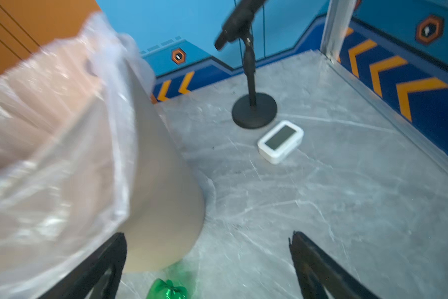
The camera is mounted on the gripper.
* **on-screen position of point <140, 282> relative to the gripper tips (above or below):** below
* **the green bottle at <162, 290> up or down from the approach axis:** down
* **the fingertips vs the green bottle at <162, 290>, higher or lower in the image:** higher
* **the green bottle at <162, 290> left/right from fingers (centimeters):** left 6.4
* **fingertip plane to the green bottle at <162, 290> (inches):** 2.7
